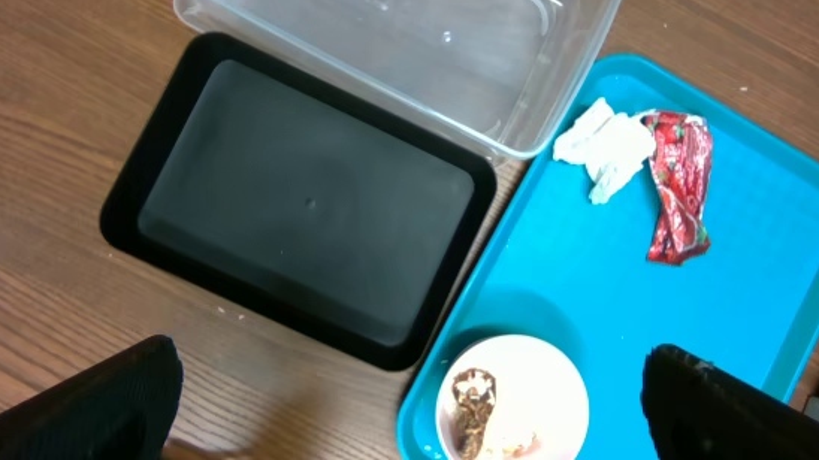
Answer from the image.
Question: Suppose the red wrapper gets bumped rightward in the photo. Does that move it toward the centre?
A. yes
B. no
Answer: B

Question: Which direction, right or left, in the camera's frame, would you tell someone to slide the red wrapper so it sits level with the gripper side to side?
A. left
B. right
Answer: A

